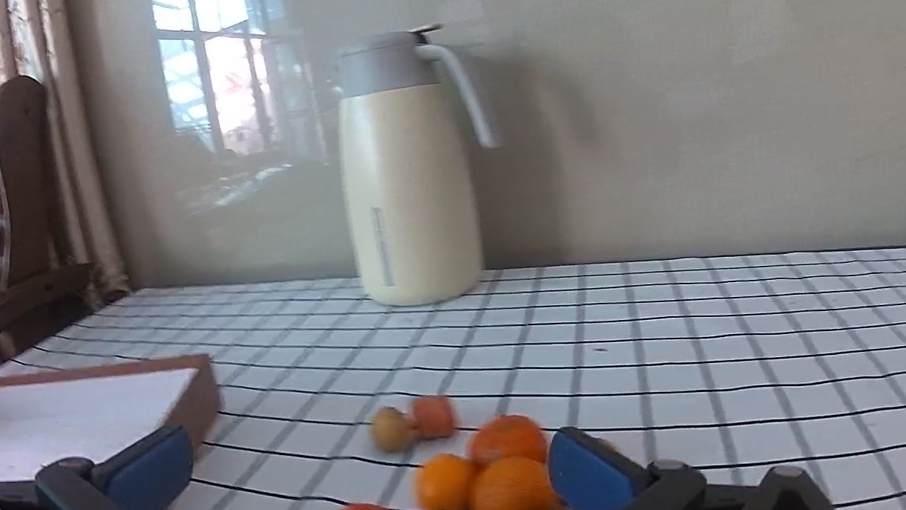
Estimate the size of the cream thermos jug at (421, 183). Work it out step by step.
Real span ≈ 27.3 cm
Endpoints: (409, 32), (432, 302)
Apparent span = √((432 - 409)² + (302 - 32)²) = 271 px
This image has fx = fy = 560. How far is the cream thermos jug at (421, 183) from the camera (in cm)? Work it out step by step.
Distance = focal length × real span / apparent span = 560 × 27.3 / 271 = 56.4 cm
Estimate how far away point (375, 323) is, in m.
0.55
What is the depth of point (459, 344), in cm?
46.3
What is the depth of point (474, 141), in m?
0.62
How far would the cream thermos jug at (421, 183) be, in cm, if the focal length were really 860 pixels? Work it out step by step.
Distance = focal length × real span / apparent span = 860 × 27.3 / 271 = 86.6 cm
